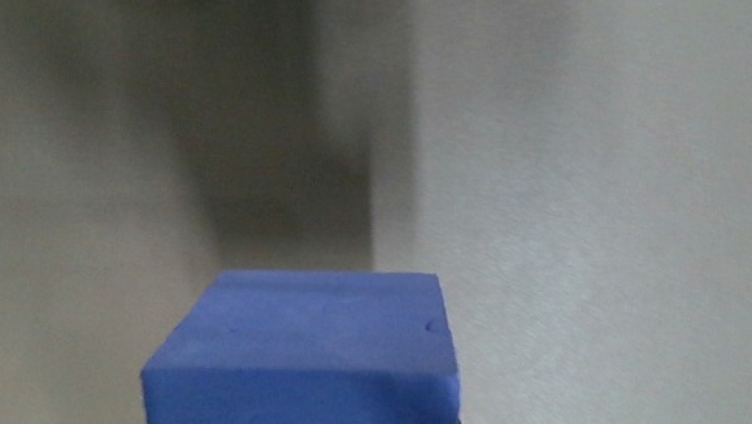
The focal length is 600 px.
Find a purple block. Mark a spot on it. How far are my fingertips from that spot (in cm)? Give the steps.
Where the fingertips would meet: pixel (322, 423), depth ≈ 16.4 cm
Purple block: pixel (301, 395), depth ≈ 10.2 cm
Forward = object depth - fingertip depth = 10.2 - 16.4 = -6.2 cm
Right of the fingertips ≈ 0.1 cm
Down from the fingertips ≈ -2.7 cm
Distance = √(forward² + right² + down²) = √((-6.2)² + 0.1² + (-2.7)²) = 6.8 cm
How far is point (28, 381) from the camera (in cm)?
25.5
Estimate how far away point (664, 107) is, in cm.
22.1
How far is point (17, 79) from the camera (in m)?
0.231
